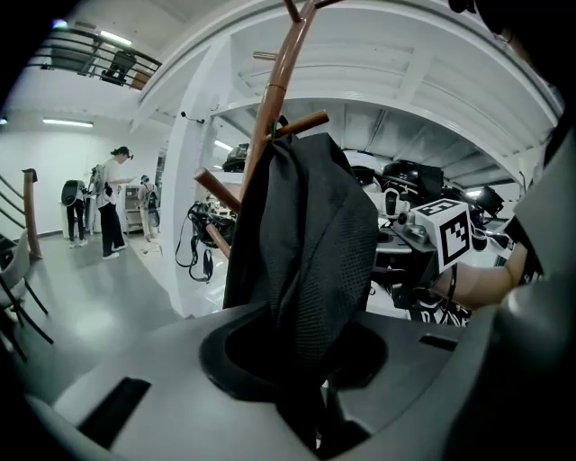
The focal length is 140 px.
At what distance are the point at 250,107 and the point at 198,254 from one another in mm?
946

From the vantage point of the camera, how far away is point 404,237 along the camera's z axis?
15.7cm

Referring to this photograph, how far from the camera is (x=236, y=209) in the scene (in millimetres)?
180

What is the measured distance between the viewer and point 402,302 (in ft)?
0.500

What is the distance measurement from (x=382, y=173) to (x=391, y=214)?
25.2 cm

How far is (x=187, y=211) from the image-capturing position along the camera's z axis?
0.742m

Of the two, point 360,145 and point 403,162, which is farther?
point 360,145

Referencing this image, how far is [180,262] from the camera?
2.501 ft

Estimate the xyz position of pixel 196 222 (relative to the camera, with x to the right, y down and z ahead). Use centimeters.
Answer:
(-52.6, -4.8, 69.9)

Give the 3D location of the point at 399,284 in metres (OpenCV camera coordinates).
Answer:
(0.159, 0.076, 0.155)

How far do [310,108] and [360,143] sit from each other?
0.459m

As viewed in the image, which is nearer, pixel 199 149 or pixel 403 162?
pixel 403 162

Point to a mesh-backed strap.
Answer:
[310,244]

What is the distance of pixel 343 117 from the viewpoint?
0.553 meters

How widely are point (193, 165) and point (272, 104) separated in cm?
81.0

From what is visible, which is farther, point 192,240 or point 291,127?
point 192,240

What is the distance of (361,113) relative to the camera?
0.484 meters

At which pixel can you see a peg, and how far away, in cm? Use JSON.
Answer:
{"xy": [302, 123], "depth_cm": 14.0}

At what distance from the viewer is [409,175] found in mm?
433

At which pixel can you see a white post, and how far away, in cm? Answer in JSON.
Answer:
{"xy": [186, 167], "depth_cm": 66.5}
